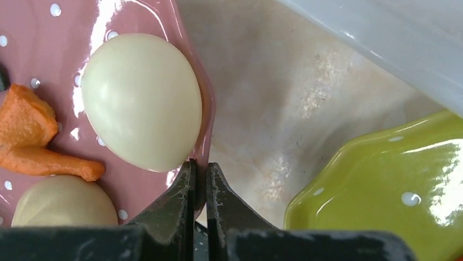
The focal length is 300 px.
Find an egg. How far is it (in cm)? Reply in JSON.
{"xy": [140, 90], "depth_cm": 11.9}
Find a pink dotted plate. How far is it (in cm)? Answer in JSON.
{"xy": [30, 10], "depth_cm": 17.1}
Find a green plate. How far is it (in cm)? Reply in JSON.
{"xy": [412, 181], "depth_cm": 15.9}
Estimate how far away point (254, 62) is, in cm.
20.1
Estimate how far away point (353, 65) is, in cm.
17.4
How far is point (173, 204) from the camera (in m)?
0.090
